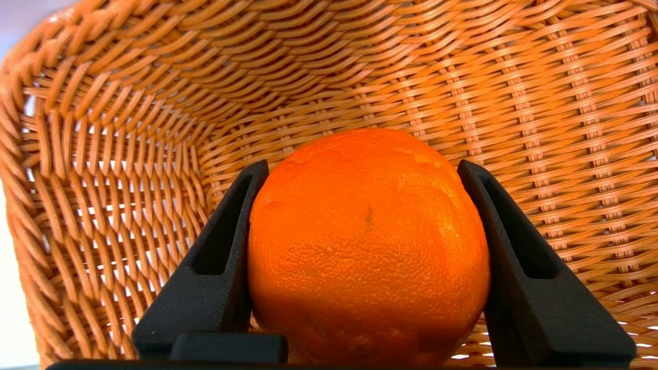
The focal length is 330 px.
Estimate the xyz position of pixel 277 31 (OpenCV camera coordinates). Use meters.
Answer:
(-0.023, -0.067, 0.143)

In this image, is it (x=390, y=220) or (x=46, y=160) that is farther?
(x=46, y=160)

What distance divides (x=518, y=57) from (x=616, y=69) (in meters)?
0.039

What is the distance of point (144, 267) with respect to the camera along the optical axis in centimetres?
16.7

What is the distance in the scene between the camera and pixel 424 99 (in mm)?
169

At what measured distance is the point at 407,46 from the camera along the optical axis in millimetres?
159

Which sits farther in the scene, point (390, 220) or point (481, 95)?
point (481, 95)

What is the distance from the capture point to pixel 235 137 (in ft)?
0.660

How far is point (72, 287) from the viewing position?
141 mm

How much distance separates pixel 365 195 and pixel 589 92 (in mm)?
136

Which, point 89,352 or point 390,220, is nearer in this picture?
point 390,220

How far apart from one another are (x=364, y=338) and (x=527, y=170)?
12.7 cm

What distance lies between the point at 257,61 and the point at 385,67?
0.210 feet

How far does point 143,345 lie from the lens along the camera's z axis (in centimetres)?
6.4

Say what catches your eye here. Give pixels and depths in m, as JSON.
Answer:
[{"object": "orange", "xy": [368, 246], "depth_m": 0.073}]

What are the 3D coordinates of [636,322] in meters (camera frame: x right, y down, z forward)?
(0.125, 0.056, 0.136)

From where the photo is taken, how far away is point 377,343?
74 mm

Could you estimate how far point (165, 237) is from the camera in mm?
180
